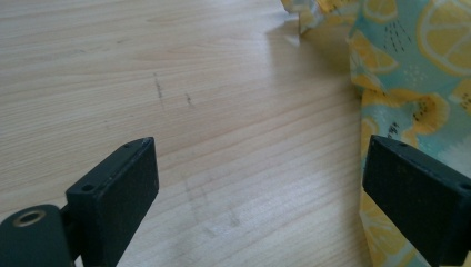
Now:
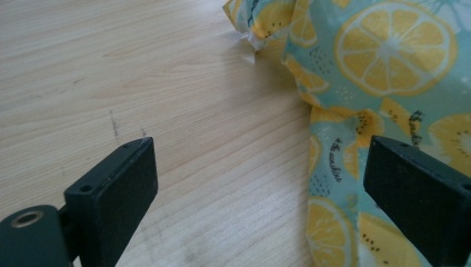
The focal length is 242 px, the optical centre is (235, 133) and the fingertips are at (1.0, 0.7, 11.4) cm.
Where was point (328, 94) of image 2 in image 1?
[394, 74]
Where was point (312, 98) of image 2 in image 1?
[372, 79]
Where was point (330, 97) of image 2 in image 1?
[395, 78]
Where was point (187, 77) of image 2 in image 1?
[231, 50]
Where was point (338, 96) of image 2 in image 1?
[405, 77]
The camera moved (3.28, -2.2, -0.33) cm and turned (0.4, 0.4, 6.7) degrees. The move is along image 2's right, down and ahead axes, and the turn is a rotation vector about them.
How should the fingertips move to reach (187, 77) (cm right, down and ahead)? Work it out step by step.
Match in image 1: (231, 50)
Lens distortion: small
With the camera's turn undone = (231, 50) rotated by (-0.4, -0.4, -6.7) degrees = (220, 53)
Parallax in x = 220 - 187 = 33 px
Pixels from centre = 220 - 235 = -15 px
Depth = (focal length * move right - pixels from centre * move ahead) / parallax = (242 * 3.28 - (-15) * (-0.33)) / 33 = (793.76 - 4.95) / 33 = 788.81 / 33 = 23.9 cm
Right of the camera = (x - centre x) * depth / focal length = (187 - 235) * 23.9 / 242 = -4.7 cm
Down from the camera = (y - centre y) * depth / focal length = (77 - 133) * 23.9 / 242 = -5.5 cm
From the fingertips = (right, down, depth) - fingertips = (-4.7, -5.5, 23.9) - (1.0, 0.7, 11.4) = (-5.7, -6.2, 12.5) cm
Is that point where the fingertips would close? no
